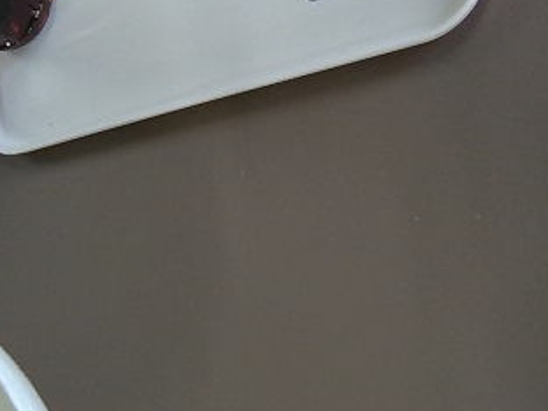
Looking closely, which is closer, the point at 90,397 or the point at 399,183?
the point at 399,183

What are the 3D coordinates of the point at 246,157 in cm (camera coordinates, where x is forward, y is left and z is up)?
(40.3, 1.4, 2.4)

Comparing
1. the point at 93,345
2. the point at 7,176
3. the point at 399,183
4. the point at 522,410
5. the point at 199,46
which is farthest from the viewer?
the point at 7,176

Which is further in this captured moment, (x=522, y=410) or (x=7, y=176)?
(x=7, y=176)

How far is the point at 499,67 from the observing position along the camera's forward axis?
344mm

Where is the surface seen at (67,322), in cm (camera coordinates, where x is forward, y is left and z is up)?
(45.8, 11.7, -6.6)

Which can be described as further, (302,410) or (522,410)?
(302,410)

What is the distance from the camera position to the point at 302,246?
1.272 feet

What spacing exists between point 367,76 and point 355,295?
0.10m

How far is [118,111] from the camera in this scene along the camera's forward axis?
17.31 inches

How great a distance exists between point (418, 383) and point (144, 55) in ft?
0.72

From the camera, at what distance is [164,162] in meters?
0.43

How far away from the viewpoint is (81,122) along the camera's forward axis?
0.45 meters

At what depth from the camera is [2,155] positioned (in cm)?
48.5

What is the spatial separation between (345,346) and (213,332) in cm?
7.3

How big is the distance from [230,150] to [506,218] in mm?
140

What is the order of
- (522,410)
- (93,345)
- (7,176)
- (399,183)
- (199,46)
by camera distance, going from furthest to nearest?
(7,176), (93,345), (199,46), (399,183), (522,410)

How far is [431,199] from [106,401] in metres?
0.21

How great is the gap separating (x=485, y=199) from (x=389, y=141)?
0.167 feet

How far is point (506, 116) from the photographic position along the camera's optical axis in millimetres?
342

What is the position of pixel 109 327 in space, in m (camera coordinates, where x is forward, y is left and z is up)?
(0.443, 0.090, -0.067)

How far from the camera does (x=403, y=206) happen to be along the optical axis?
36.4 centimetres

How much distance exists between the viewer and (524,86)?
339 mm
